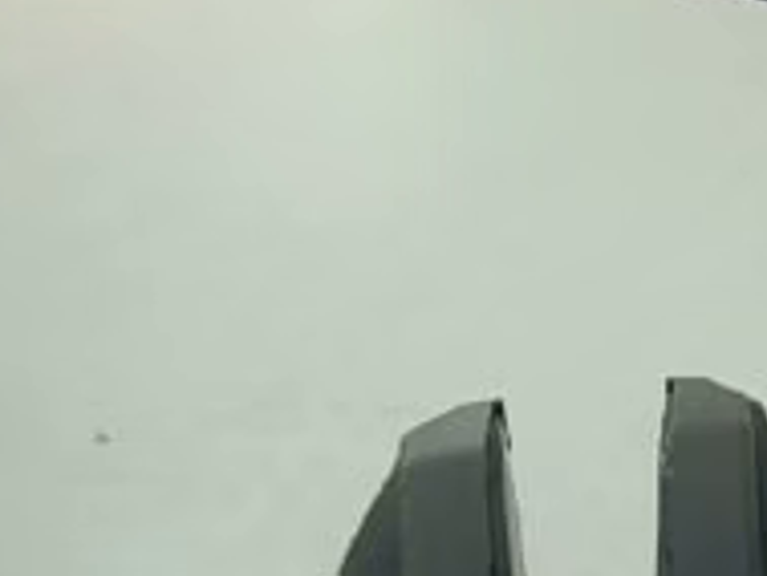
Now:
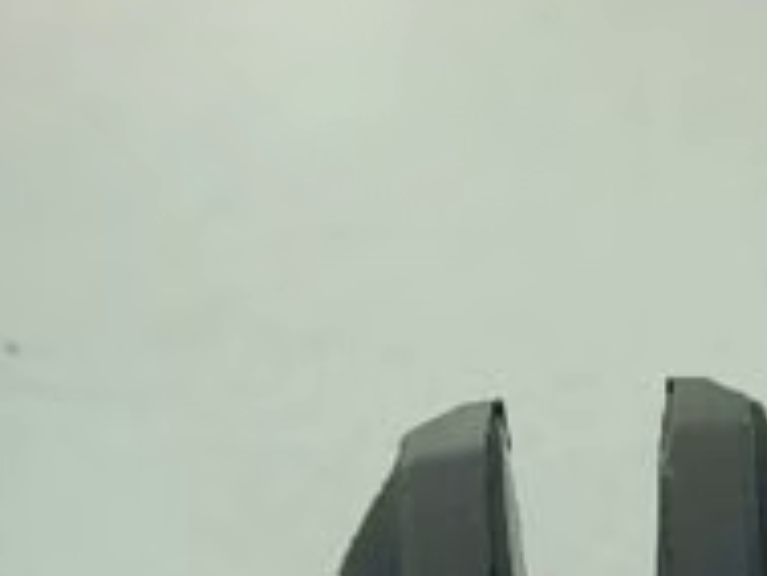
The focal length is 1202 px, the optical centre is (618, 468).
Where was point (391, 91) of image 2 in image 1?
[421, 154]
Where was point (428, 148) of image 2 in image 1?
[459, 207]
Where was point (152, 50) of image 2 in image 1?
[191, 131]
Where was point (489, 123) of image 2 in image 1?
[517, 179]
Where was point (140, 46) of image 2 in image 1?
[179, 128]
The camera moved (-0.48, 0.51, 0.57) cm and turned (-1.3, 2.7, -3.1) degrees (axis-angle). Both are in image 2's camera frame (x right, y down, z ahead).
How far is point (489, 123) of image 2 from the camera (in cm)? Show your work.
In image 1: (517, 179)
Lens distortion: small
With the camera's turn undone = (517, 179) rotated by (1.3, -2.7, 3.1) degrees = (476, 142)
Shift in y = 142 - 123 = 19 px
Pixels from centre = 142 - 468 = -326 px
Depth = (focal length * move down - pixels from centre * move ahead) / shift = (1202 * 0.51 - (-326) * 0.57) / 19 = (613.02 - (-185.82)) / 19 = 798.84 / 19 = 42.0 cm
